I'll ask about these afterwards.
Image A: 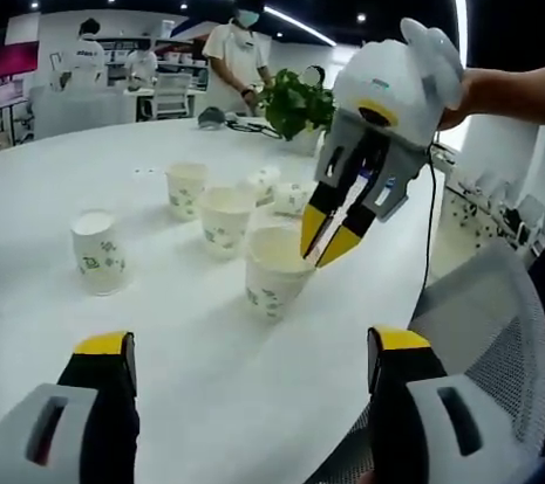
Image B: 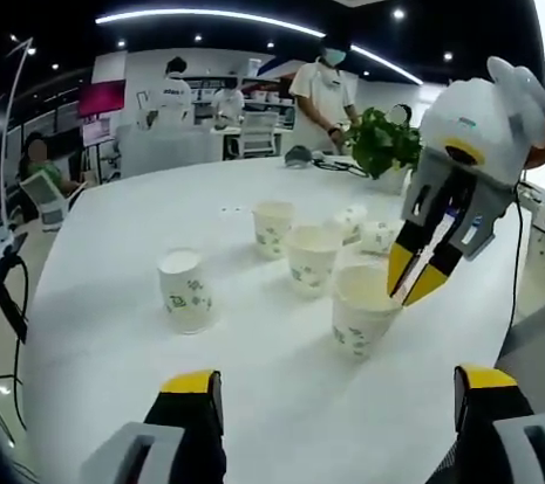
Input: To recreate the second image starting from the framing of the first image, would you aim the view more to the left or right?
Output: left
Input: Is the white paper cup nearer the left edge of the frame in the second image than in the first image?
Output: no
